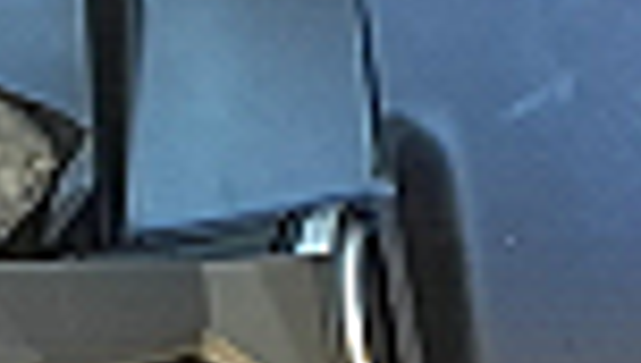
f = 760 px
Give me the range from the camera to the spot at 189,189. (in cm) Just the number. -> 48.8
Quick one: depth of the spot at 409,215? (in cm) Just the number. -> 38.6
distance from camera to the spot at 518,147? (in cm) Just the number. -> 38.4
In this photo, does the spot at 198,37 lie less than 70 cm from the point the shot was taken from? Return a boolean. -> True
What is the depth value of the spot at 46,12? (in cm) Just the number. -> 53.2
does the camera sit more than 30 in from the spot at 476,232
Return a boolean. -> False
